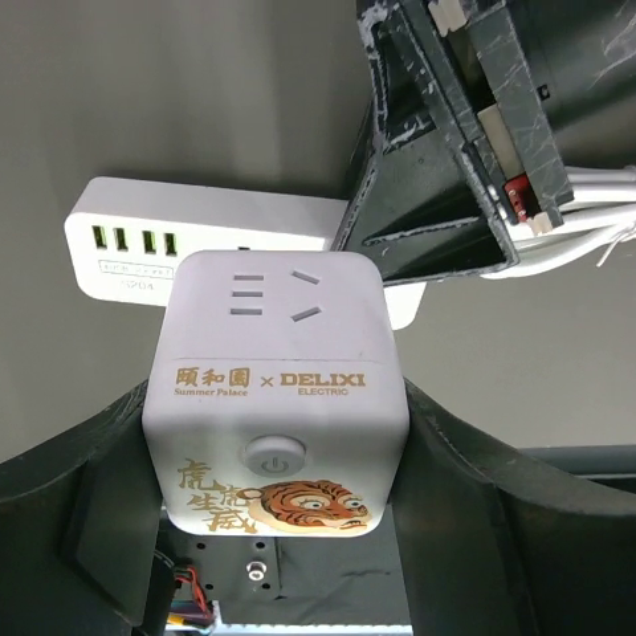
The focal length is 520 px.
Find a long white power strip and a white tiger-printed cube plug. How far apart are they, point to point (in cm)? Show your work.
Long white power strip: at (131, 228), depth: about 22.4 cm
White tiger-printed cube plug: at (276, 410), depth: about 10.5 cm
Gap in the image plane: about 8.5 cm
Depth gap = 22.4 - 10.5 = 11.9 cm
Distance = sqrt(gap in the image plane^2 + depth gap^2) = sqrt(8.5^2 + 11.9^2) = 14.6 cm
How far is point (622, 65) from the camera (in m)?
0.14
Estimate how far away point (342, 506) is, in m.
0.12
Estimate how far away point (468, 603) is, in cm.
7.9
